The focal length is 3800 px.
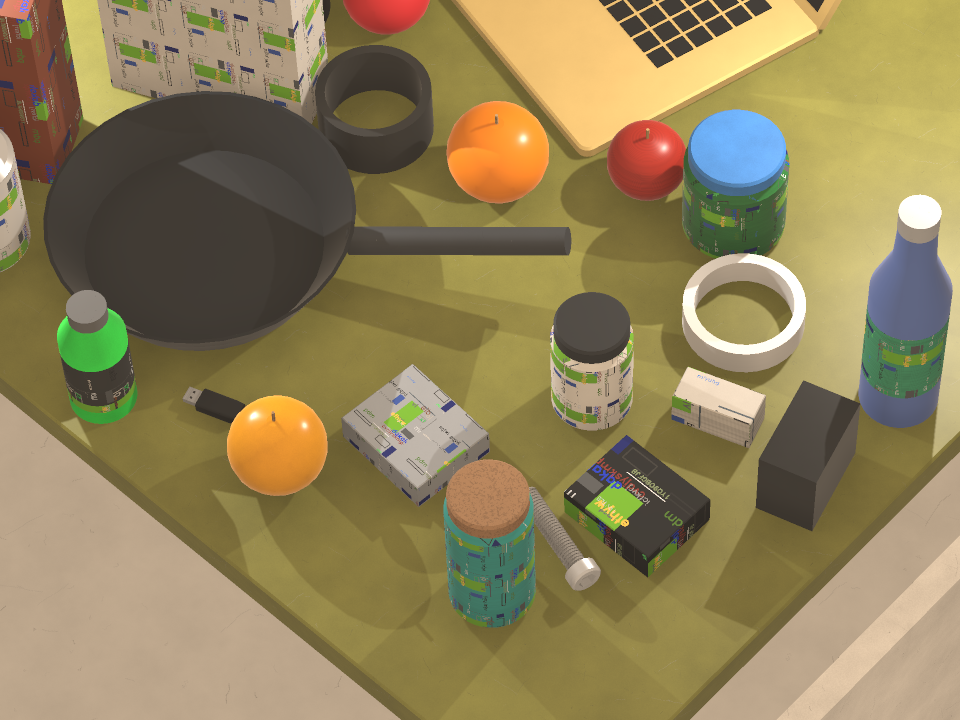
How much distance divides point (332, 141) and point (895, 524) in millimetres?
864

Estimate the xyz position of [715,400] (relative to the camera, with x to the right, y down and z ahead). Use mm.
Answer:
(174, 30, 2814)

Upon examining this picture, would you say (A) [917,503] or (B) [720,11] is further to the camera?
(A) [917,503]

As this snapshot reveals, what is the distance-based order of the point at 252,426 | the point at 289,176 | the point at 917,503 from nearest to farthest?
the point at 252,426 → the point at 289,176 → the point at 917,503

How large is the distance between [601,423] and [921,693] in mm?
446

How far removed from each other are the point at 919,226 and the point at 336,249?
1.599 ft

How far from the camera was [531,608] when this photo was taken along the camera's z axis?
9.042ft

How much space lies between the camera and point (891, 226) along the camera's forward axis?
2.940 m

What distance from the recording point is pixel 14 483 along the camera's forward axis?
3638 millimetres

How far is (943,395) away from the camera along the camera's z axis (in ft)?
9.352

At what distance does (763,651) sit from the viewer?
3514 mm

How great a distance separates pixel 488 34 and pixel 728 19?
0.632 feet

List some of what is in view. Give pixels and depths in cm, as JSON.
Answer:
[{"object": "bolt", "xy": [564, 546], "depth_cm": 276.2}]

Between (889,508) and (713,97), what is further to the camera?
(713,97)

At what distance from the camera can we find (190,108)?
9.769 feet

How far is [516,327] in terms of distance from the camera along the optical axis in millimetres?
2896

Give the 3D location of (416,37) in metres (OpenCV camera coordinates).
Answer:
(-0.051, -0.260, 3.057)

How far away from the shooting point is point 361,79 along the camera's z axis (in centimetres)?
301.4
